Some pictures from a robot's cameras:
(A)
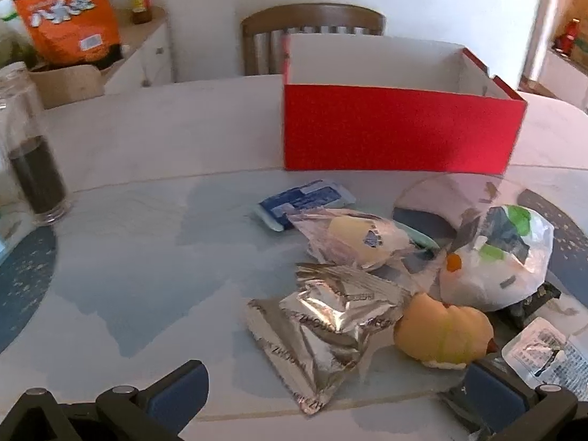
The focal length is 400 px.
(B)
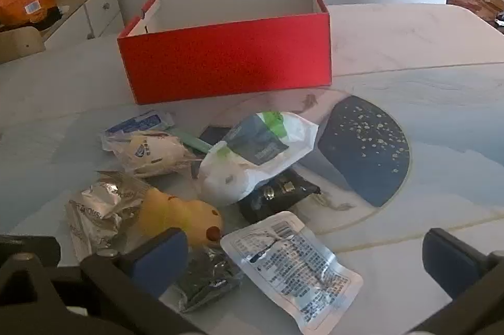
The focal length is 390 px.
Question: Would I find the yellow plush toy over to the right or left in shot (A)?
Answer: Right

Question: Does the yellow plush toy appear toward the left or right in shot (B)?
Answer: Left

